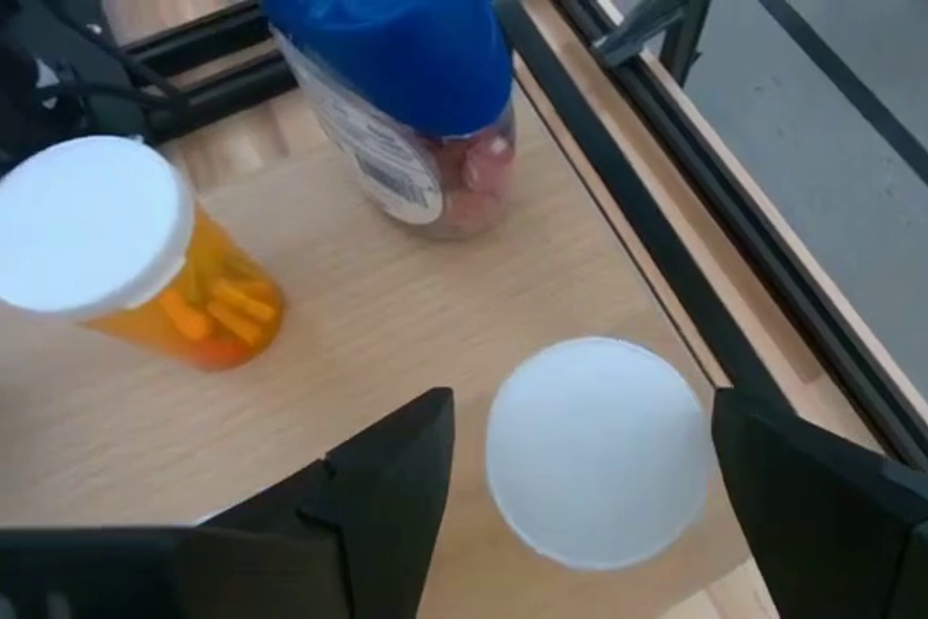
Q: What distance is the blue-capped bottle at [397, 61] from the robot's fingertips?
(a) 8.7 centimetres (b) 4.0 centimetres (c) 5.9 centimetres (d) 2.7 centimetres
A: (a)
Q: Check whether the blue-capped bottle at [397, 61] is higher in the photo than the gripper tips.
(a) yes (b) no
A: (a)
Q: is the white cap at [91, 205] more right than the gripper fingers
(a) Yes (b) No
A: (b)
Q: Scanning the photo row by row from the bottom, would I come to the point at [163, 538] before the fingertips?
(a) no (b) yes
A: (b)
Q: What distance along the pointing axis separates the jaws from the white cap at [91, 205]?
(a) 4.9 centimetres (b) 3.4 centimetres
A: (b)
